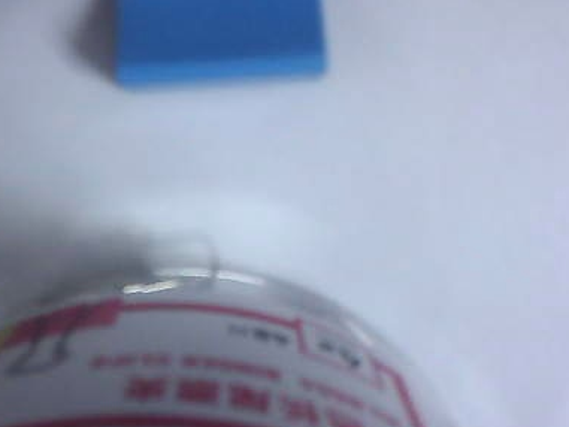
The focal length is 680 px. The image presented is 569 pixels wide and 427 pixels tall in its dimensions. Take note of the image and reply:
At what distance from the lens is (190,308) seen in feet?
0.273

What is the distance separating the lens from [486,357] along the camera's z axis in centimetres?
10.0

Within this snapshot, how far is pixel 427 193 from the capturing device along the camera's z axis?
9.2 centimetres

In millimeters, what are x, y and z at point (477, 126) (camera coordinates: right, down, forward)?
(25, -11, 89)

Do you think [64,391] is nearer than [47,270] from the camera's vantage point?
Yes

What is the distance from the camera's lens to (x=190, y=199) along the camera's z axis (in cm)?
9.0

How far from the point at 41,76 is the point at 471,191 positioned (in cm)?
5.8

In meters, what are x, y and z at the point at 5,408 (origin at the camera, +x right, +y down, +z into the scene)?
(-0.029, 0.021, 0.070)

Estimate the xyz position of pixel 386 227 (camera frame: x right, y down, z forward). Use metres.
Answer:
(0.014, 0.002, 0.093)

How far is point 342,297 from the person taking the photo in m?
0.096

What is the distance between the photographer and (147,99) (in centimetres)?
8.7

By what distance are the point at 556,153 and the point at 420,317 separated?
28 mm

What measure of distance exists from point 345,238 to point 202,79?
0.029m

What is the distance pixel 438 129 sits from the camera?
8.9 centimetres

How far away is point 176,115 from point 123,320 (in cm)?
2.7

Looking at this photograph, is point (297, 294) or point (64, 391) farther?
point (297, 294)

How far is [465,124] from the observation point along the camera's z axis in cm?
8.9

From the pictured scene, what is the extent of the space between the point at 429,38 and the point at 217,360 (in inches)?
1.85

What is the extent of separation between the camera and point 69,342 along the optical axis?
0.253 feet

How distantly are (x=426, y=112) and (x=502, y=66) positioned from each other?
0.42 inches
